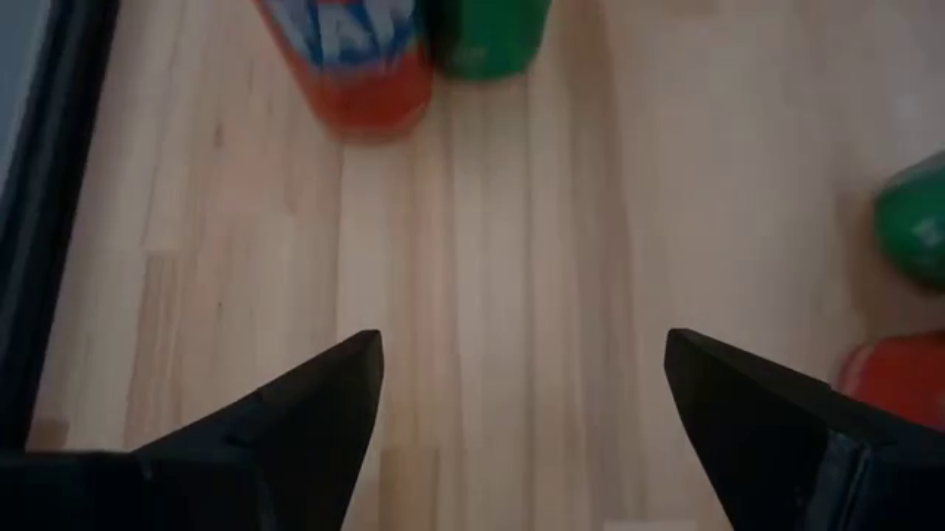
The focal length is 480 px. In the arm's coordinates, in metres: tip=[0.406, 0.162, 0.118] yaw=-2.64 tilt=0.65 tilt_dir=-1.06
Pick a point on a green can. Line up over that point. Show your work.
Green can: pixel (910, 199)
Where the gripper would land: (501, 387)
Gap right in the picture ≈ 0.190 m
Gap up in the picture ≈ 0.080 m
Picture right, in the arm's axes = (cos(yaw), sin(yaw)) = (cos(-2.64), sin(-2.64)) = (-0.877, -0.481)
Picture up, in the arm's axes = (-sin(yaw), cos(yaw)) = (0.481, -0.877)
Move = gap right * picture right + gap up * picture up = 0.190 * (-0.877, -0.481) + 0.080 * (0.481, -0.877) = (-0.128, -0.162) m
New position = tip + move = (0.406, 0.162) + (-0.128, -0.162) = (0.278, 0.000) m
Distance to move = sqrt((-0.128)^2 + (-0.162)^2) = 0.206 m
Lined up to begin with (within 0.02 m)? 0.206 >= 0.02, so no
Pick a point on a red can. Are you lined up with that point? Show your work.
Red can: pixel (352, 44)
Where the gripper would land: (501, 387)
Gap right in the picture ≈ -0.054 m
Gap up in the picture ≈ 0.112 m
Picture right, in the arm's axes = (cos(yaw), sin(yaw)) = (cos(-2.64), sin(-2.64)) = (-0.877, -0.481)
Picture up, in the arm's axes = (-sin(yaw), cos(yaw)) = (0.481, -0.877)
Move = gap right * picture right + gap up * picture up = -0.054 * (-0.877, -0.481) + 0.112 * (0.481, -0.877) = (0.101, -0.072) m
New position = tip + move = (0.406, 0.162) + (0.101, -0.072) = (0.507, 0.090) m
Distance to move = sqrt(0.101^2 + (-0.072)^2) = 0.124 m
Lined up (within 0.02 m)? 0.124 >= 0.02, so no
